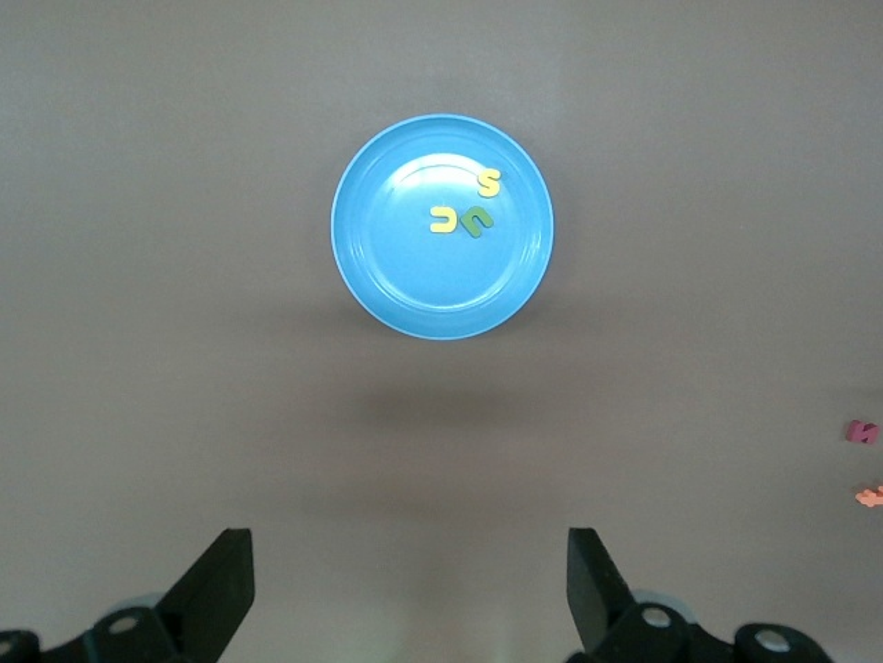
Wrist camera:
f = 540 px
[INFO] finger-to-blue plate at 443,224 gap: 36.3cm.
